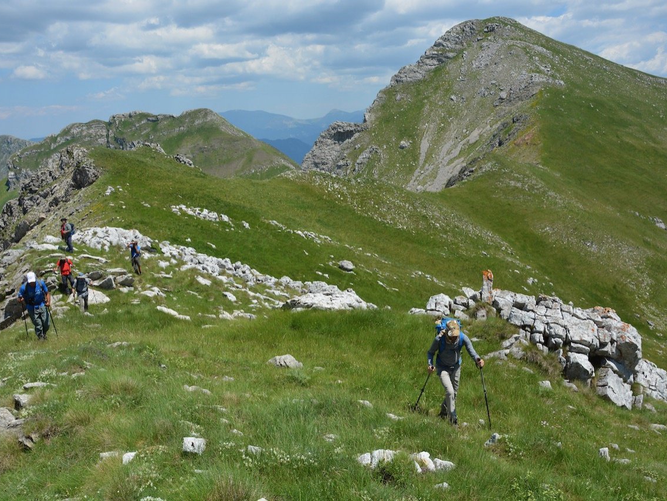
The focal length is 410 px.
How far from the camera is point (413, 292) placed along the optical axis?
38.2 m

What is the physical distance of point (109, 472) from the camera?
598cm

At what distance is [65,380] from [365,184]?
55078mm

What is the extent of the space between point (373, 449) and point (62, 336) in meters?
14.5

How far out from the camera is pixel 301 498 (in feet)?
18.0

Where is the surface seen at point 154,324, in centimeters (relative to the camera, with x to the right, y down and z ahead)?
(-815, 336, 1824)

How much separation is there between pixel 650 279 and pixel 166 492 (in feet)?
261

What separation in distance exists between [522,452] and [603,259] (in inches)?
2724

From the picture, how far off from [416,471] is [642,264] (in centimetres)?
7861

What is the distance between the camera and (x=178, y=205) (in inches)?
1501

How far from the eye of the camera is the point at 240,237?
35.2 m

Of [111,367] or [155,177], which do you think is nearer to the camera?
[111,367]

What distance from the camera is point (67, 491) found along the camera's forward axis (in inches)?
240

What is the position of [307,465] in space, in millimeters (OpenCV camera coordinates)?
(-400, 3286, 6220)

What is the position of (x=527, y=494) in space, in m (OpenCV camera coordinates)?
(3.01, 3.80, 6.45)

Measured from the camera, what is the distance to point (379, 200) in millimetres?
58451

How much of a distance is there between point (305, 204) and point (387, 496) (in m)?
48.0

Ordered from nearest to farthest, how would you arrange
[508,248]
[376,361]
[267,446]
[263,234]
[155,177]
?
[267,446], [376,361], [263,234], [155,177], [508,248]

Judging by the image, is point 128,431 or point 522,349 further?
point 522,349

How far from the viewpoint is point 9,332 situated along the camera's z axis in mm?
17801

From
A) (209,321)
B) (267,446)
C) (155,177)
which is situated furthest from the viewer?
(155,177)

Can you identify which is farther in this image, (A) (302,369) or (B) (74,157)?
(B) (74,157)

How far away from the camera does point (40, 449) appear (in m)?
7.41
